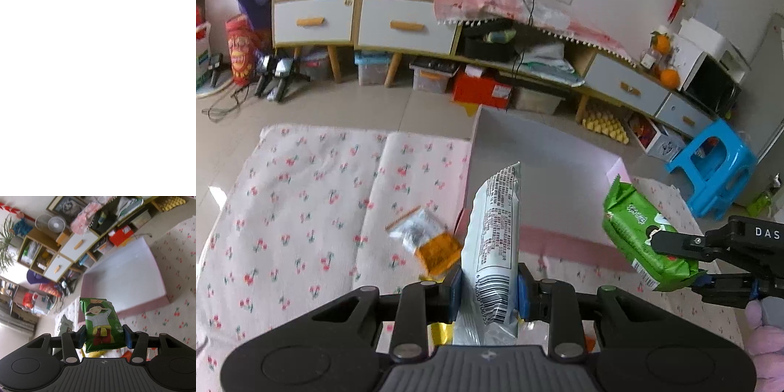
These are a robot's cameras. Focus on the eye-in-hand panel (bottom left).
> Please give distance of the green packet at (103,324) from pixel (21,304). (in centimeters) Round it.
206
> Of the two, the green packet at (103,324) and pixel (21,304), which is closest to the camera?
green packet at (103,324)
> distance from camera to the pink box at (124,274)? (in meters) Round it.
0.33
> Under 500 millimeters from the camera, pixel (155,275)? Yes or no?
yes
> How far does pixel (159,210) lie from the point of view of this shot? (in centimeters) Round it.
71
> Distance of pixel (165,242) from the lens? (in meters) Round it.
0.25
